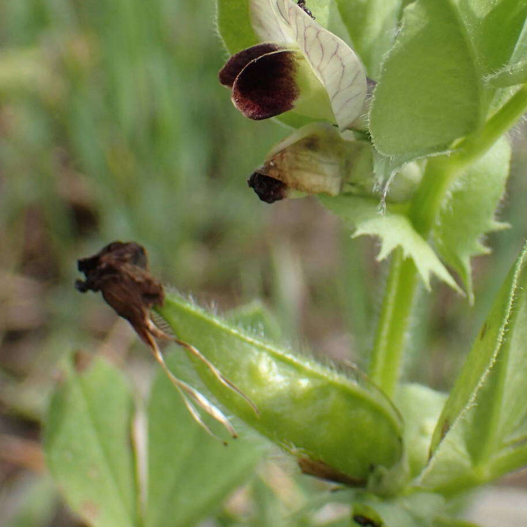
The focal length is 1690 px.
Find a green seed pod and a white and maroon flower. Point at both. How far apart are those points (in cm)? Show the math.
Green seed pod: at (291, 397), depth ≈ 18.3 cm
White and maroon flower: at (294, 65), depth ≈ 18.0 cm
Offset across the image ≈ 3.6 cm
Depth offset = 18.3 - 18.0 = 0.3 cm
Distance = √(offset across the image² + depth offset²) = √(3.6² + 0.3²) = 3.6 cm
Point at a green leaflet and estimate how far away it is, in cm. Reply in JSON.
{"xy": [526, 341], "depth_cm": 19.2}
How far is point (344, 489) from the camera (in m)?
0.188
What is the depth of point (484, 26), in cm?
17.4
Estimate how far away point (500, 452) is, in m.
0.196
